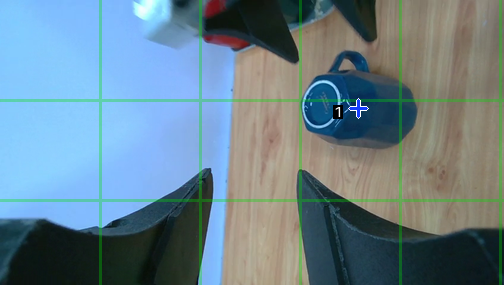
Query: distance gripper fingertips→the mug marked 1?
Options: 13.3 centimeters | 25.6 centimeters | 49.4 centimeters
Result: 13.3 centimeters
